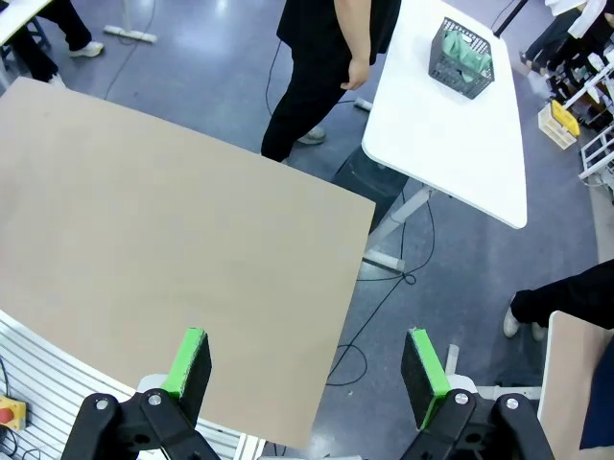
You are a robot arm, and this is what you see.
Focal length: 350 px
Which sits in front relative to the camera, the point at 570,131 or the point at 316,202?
The point at 316,202.
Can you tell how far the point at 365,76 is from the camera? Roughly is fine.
3 feet.
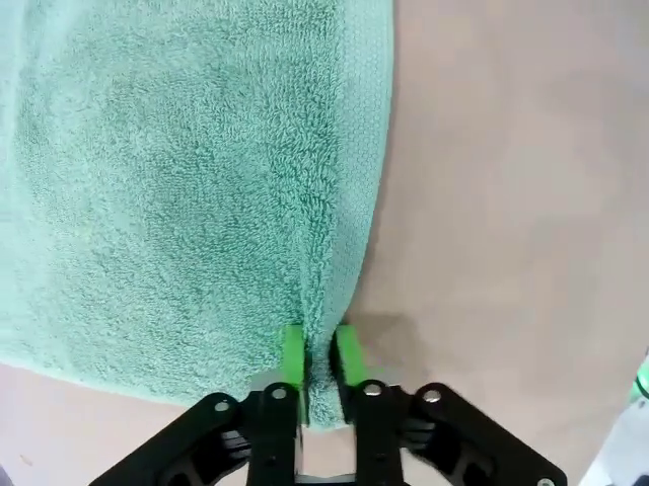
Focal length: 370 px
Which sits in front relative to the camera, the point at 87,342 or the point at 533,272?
The point at 533,272.
